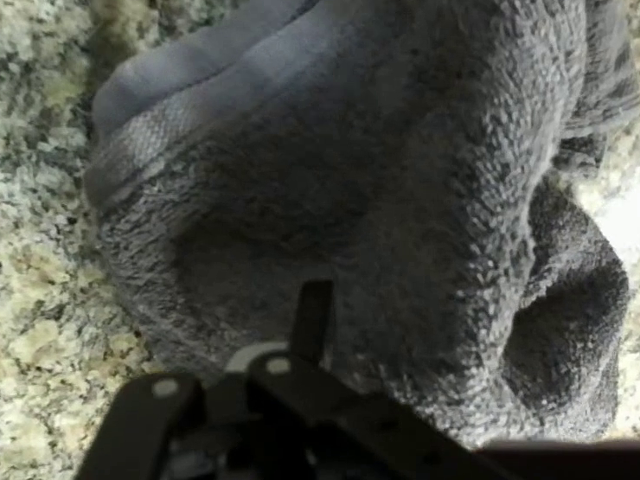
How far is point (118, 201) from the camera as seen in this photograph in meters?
0.229

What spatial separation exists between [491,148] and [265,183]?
3.17 inches

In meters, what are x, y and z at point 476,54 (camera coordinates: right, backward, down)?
(0.044, -0.172, -0.051)

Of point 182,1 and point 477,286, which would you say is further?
point 182,1

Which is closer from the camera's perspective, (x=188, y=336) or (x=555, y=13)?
(x=555, y=13)

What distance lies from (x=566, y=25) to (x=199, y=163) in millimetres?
122

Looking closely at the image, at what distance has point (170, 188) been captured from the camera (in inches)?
8.65

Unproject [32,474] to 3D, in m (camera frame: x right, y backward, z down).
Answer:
(-0.161, -0.380, 0.133)

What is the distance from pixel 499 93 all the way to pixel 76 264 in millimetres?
221

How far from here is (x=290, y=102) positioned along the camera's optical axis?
21.2 centimetres

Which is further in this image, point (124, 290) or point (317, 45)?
point (124, 290)

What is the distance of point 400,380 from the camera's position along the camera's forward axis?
0.566 feet

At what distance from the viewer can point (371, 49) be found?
0.202m

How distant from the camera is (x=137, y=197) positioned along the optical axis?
0.225 m

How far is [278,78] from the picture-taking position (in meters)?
0.215

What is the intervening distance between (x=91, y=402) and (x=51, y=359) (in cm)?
3.3

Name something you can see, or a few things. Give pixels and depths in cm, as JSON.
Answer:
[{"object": "grey towel", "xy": [389, 172], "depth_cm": 19.3}]

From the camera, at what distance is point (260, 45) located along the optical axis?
0.220 metres
